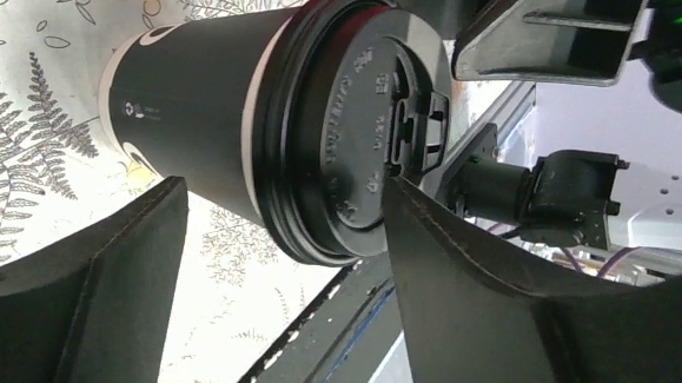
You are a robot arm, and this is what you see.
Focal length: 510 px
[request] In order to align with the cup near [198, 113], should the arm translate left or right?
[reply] left
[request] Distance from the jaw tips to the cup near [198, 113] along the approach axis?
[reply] 1.8cm
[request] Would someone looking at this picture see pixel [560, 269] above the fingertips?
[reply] no
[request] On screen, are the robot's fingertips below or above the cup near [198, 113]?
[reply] below
